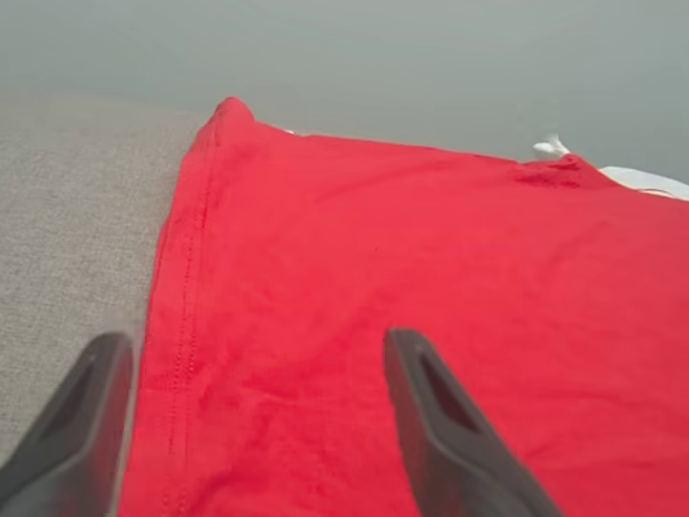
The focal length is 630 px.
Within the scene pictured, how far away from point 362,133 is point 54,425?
0.721m

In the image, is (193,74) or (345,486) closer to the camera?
(345,486)

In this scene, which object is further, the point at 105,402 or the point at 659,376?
the point at 659,376

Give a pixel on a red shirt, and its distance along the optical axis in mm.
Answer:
(578, 353), 277 mm

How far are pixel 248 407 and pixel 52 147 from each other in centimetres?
22.6

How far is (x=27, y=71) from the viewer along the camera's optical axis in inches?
27.70

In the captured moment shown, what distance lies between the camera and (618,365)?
277 mm

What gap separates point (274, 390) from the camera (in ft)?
0.735

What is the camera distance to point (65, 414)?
0.082m

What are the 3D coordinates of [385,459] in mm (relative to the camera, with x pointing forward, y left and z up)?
(212, -14, -68)

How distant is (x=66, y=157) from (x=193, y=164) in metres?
0.076

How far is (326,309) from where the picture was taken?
26.6 centimetres

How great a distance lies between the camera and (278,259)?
0.289 m

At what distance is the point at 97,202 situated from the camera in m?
0.307

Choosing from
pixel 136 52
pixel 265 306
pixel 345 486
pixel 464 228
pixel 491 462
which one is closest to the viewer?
pixel 491 462

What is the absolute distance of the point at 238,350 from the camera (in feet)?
0.768

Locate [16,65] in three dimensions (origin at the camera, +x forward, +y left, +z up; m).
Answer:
(0.699, 0.376, 0.224)

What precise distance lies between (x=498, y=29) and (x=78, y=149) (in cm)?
52.1
